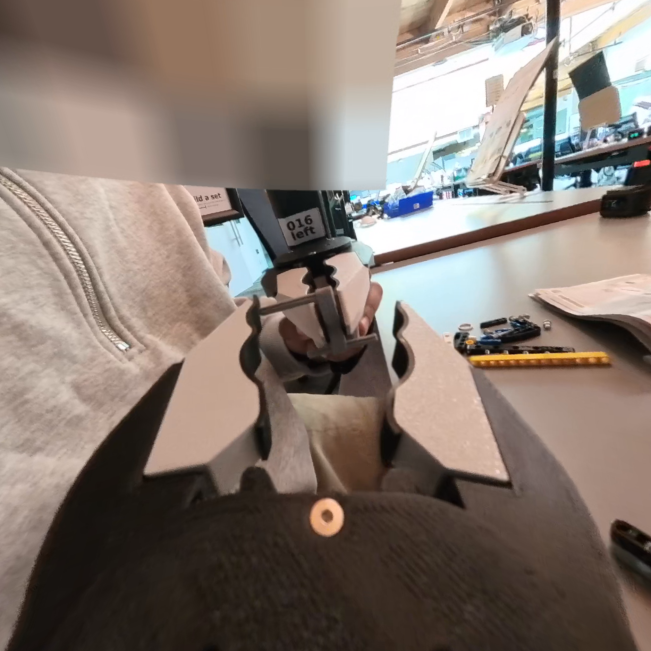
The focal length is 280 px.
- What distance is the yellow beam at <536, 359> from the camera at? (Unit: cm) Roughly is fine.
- 25 cm
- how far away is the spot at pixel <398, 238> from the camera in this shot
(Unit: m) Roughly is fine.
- 0.95 m
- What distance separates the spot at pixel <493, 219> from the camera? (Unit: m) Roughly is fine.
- 0.81 m
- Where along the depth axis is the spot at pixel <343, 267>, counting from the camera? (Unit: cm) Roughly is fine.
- 19 cm
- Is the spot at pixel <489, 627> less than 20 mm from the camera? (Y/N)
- N
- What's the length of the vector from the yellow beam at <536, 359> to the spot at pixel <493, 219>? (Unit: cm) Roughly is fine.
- 72 cm
